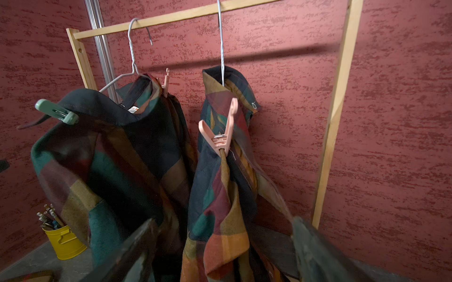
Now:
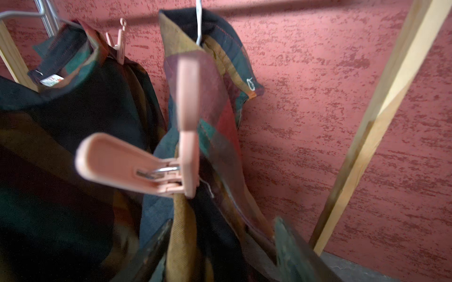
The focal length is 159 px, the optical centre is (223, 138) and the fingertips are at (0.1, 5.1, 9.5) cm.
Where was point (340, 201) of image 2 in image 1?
[320, 190]
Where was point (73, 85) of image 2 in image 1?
[148, 111]
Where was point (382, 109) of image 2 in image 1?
[332, 115]
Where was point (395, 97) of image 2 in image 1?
[338, 106]
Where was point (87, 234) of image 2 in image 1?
[151, 207]
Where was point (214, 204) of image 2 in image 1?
[236, 163]
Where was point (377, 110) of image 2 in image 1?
[330, 115]
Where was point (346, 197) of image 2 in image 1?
[323, 185]
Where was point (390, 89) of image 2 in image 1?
[334, 101]
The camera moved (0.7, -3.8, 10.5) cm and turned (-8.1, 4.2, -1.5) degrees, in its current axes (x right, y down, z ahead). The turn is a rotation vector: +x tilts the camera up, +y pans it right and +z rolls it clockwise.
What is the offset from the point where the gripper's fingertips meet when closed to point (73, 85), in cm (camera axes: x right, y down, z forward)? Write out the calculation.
Match in image 1: (148, 111)
Lens distortion: small
Without the rotation = (148, 111) rotated by (8.1, -4.2, 1.5) degrees = (131, 83)
Parallax in x = 131 - 73 = 58 px
Pixels from centre = 131 - 223 = -92 px
Depth = (focal length · move right - pixels from centre · move ahead) / parallax = (159 · 0.7 - (-92) · 10.5) / 58 = (111.3 - (-966)) / 58 = 1077.3 / 58 = 18.6 cm
Right of the camera ≈ -17.6 cm
Down from the camera ≈ -5.8 cm
From the fingertips = (right, down, depth) - fingertips = (-17.6, -5.8, 18.6) - (0.1, 5.1, 9.5) = (-17.7, -10.9, 9.1) cm
Between the fingers? no
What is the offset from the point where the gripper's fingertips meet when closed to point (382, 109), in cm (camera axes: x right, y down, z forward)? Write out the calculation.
Match in image 1: (332, 115)
Lens distortion: small
Without the rotation = (332, 115) rotated by (8.1, -4.2, 1.5) degrees = (319, 96)
Parallax in x = 319 - 382 = -63 px
Pixels from centre = 319 - 223 = 96 px
Depth = (focal length · move right - pixels from centre · move ahead) / parallax = (159 · 0.7 - 96 · 10.5) / (-63) = (111.3 - 1008) / (-63) = -896.7 / (-63) = 14.2 cm
Right of the camera ≈ 14.3 cm
Down from the camera ≈ -2.4 cm
From the fingertips = (right, down, depth) - fingertips = (14.3, -2.4, 14.2) - (0.1, 5.1, 9.5) = (14.2, -7.5, 4.7) cm
Between the fingers? no
